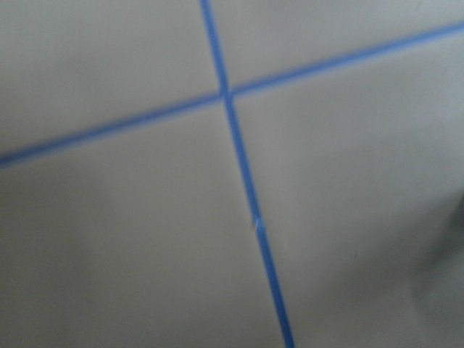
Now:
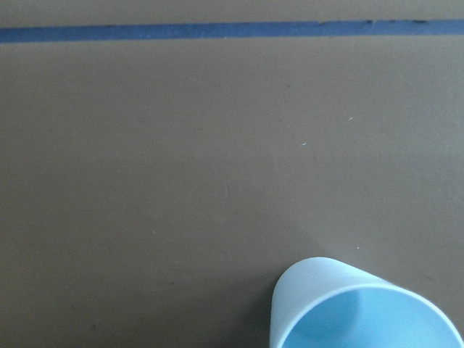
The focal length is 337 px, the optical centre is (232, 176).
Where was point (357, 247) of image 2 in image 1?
out of view
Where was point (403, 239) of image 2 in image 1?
out of view
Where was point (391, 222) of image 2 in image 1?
out of view
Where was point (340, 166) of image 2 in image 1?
out of view
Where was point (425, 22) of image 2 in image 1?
out of view
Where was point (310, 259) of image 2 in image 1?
out of view
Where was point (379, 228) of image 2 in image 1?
out of view
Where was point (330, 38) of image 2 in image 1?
out of view
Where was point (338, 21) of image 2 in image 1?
out of view
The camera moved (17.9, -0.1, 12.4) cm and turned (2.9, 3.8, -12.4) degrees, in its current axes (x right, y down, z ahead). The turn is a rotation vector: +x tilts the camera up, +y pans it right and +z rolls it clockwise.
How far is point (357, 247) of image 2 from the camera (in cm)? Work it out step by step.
Match in image 1: out of view, so can't triangulate
Depth by eye ≈ 21.5 cm
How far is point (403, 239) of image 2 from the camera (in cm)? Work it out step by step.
Match in image 1: out of view, so can't triangulate
Depth by eye ≈ 21.4 cm
